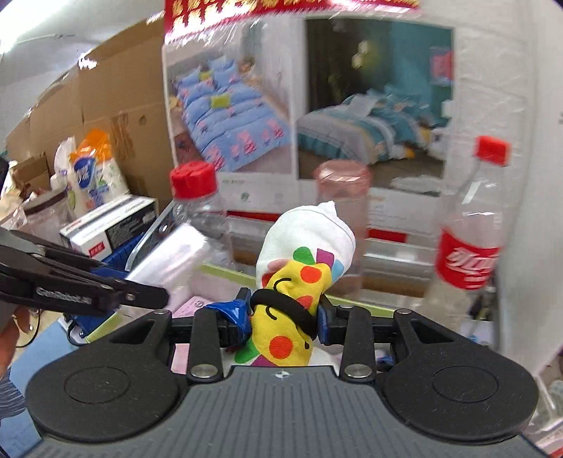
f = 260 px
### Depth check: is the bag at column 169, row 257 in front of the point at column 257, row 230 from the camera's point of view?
Yes

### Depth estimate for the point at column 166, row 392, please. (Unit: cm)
Its depth is about 4.5 cm.

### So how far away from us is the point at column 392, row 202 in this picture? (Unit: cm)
Roughly 31.4 cm from the viewpoint.

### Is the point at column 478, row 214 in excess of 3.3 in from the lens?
Yes

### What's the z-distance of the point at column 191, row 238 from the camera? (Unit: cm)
The depth is 20.6 cm.

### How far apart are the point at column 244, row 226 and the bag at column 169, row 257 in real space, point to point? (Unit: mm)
They're about 149 mm apart.

